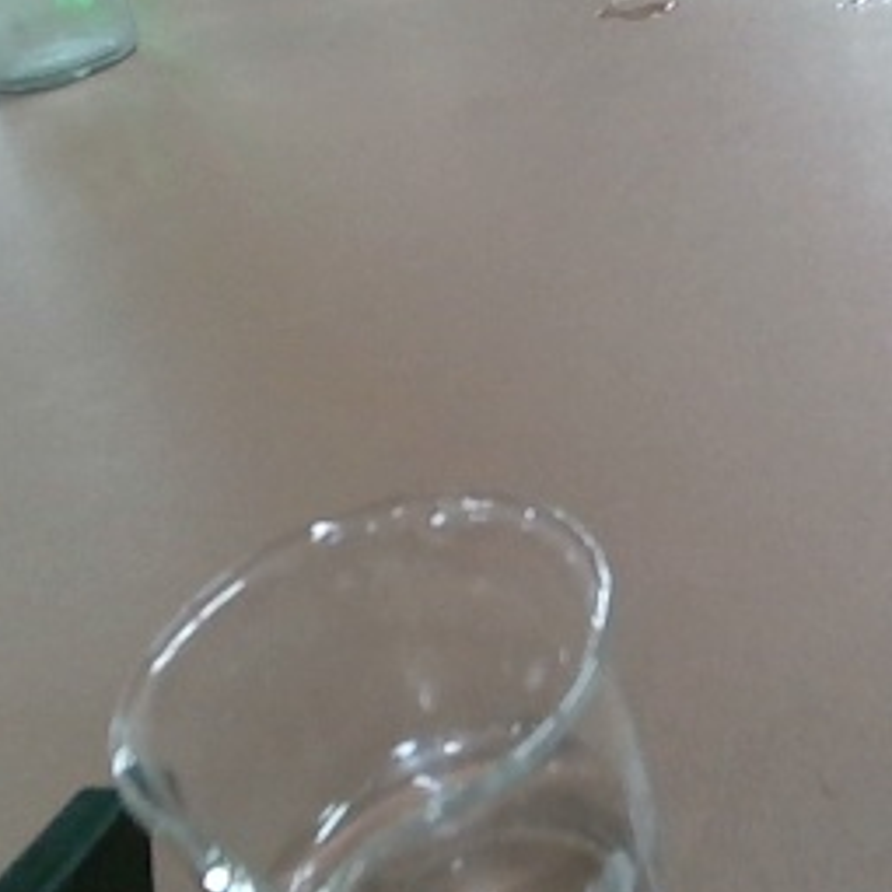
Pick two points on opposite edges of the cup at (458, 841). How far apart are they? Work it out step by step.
Actual span ≈ 5.5 cm
Endpoints: (204, 891), (651, 805)
Apparent span = sqrt((651 - 204)^2 + (891 - 805)^2) = 455 px
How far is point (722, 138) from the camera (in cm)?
38.0
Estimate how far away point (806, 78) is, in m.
0.408
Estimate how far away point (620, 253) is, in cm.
32.9
